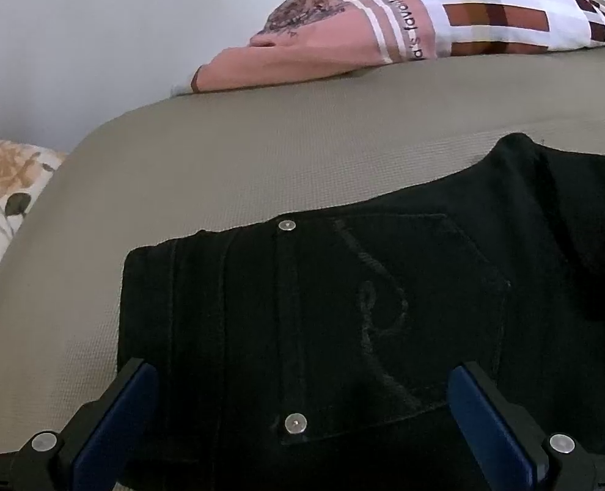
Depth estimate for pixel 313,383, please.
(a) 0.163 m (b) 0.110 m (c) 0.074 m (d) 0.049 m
a
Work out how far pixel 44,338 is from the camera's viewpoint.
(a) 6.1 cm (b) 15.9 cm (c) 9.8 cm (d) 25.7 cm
d
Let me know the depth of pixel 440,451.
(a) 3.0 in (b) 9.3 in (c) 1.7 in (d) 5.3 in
d
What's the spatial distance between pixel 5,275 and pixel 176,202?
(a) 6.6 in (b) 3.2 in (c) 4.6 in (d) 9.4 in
d
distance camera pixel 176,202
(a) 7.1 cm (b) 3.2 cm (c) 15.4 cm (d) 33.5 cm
d
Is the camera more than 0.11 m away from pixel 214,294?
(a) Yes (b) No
a
